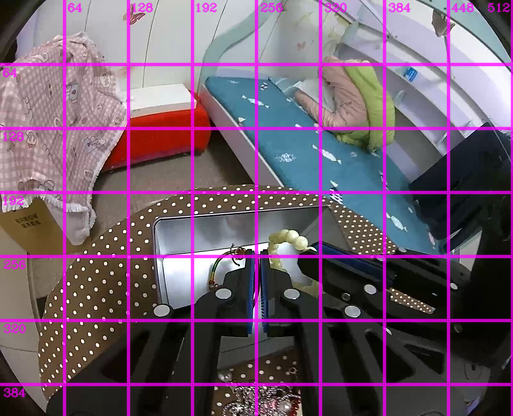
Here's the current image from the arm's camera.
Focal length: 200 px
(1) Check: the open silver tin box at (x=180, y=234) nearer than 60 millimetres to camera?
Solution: Nope.
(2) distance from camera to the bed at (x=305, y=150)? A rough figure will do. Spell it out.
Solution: Eight hundred seventy-seven millimetres.
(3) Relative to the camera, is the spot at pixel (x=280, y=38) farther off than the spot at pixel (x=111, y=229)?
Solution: Yep.
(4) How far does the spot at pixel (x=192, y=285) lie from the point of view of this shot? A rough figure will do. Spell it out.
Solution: One hundred fifty-two millimetres.
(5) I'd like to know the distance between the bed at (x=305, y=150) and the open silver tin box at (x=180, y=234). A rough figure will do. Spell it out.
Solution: Eight hundred forty-two millimetres.
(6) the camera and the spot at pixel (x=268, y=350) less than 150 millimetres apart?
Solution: Yep.
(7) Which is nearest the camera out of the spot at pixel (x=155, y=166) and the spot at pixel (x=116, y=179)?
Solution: The spot at pixel (x=116, y=179).
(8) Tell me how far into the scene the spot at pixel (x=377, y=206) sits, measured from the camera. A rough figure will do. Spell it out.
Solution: Eight hundred twenty-seven millimetres.
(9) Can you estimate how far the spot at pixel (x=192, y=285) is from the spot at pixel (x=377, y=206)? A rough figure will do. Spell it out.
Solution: Nine hundred thirty-five millimetres.
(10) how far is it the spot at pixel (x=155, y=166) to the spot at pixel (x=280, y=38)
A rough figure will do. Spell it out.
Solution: One thousand two hundred fifty-two millimetres.
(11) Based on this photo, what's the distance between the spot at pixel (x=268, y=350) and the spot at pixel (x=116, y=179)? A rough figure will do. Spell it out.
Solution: One thousand one hundred ninety-four millimetres.
